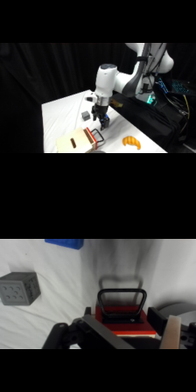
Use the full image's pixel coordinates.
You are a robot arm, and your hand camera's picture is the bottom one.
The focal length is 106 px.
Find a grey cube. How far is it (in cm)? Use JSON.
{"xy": [19, 288], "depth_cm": 20.5}
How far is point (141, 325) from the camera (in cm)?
21.5
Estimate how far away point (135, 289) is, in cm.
22.4
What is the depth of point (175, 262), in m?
0.225
